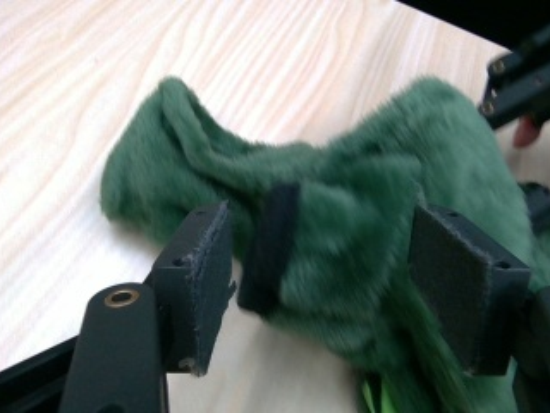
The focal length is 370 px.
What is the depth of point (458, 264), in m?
0.080
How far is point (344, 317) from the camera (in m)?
0.146
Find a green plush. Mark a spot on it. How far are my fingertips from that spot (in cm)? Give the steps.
Where the fingertips would meet: at (320, 231), depth ≈ 11.4 cm
Green plush: at (418, 157), depth ≈ 13.2 cm
Ahead = object depth - fingertip depth = 13.2 - 11.4 = 1.8 cm
Right of the fingertips ≈ 3.6 cm
Down from the fingertips ≈ -2.5 cm
Distance = √(ahead² + right² + down²) = √(1.8² + 3.6² + (-2.5)²) = 4.7 cm
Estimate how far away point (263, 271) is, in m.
0.127
